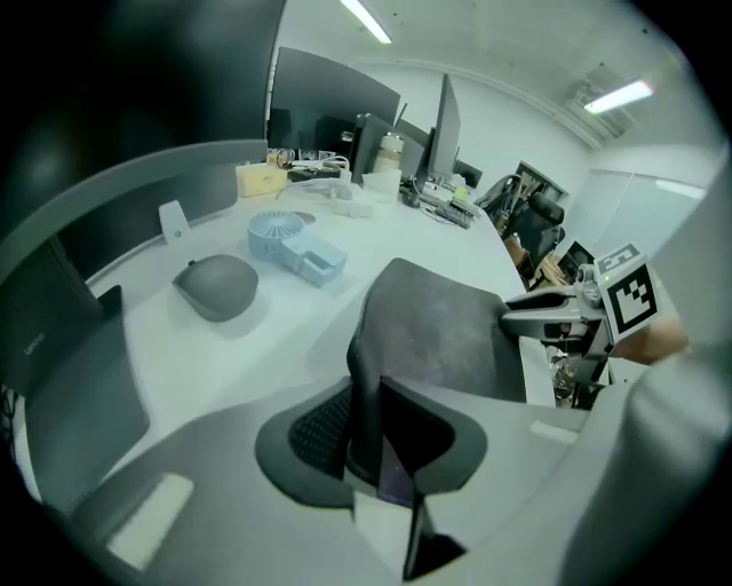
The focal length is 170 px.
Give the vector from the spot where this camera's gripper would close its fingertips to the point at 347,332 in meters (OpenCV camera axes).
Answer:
(-0.024, -0.017, 0.038)

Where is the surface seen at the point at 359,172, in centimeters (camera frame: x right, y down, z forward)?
(-1.9, -40.6, 51.8)

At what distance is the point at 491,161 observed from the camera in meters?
2.286

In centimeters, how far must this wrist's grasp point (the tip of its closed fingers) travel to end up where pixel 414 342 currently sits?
5.5

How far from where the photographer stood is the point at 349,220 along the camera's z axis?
1.086 ft

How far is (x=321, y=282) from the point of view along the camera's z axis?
0.576 feet

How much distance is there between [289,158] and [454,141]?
0.730m

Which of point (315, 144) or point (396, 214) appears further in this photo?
point (315, 144)

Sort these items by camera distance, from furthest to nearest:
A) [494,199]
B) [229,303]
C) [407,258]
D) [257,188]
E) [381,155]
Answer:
[494,199] > [381,155] > [257,188] > [407,258] > [229,303]

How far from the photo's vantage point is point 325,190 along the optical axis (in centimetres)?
45.3

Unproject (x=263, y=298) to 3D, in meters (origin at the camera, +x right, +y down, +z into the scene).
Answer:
(-0.099, 0.007, 0.154)

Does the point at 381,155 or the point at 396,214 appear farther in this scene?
the point at 381,155

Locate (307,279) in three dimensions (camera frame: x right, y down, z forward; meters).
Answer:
(-0.065, -0.013, 0.185)

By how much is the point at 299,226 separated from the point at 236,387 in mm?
181

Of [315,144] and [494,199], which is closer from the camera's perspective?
[315,144]

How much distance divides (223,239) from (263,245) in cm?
10.3

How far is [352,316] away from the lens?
0.534 ft

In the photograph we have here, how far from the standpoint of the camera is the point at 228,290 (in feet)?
0.406

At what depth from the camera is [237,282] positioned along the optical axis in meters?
0.131

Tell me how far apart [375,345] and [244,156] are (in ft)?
0.589

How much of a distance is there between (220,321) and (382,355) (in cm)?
14.5

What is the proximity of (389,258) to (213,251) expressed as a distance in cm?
25.3

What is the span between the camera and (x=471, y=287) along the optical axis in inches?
9.30

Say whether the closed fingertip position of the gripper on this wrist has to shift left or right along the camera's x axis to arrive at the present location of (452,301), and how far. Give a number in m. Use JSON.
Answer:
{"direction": "right", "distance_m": 0.101}

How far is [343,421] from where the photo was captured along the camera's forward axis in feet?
0.265

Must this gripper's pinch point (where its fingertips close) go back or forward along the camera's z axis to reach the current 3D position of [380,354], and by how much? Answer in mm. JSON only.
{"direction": "forward", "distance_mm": 30}

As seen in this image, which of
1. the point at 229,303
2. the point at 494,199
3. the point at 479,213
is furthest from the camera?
the point at 494,199
